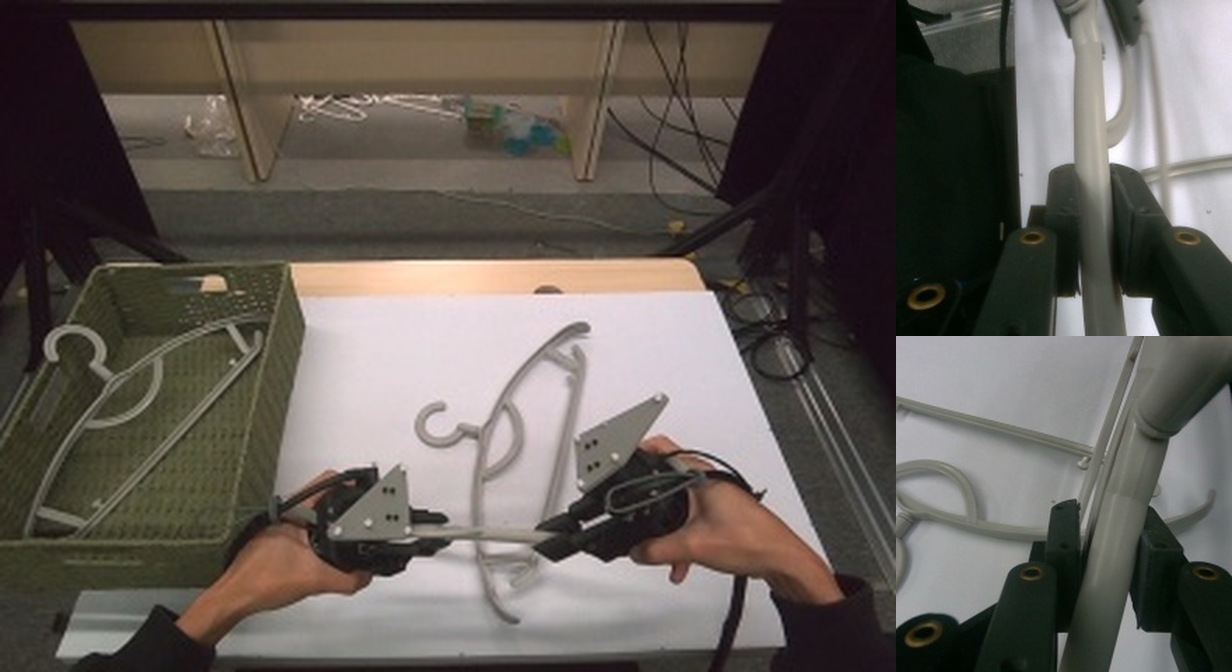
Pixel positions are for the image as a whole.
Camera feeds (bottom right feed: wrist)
Which sits further from the lens, the spot at 1183,386 or the spot at 984,375?
The spot at 984,375
How far off is the bar @ 1112,539 from whoever took this picture? (in inches) No need to be exact. Say it as you would aloud.
Three inches
The spot at 948,413 is how far from the camera? (in inches) No need to be exact. Say it as you would aloud.
Twelve inches
the spot at 1134,471 vs the spot at 1205,509, which is further away
The spot at 1205,509
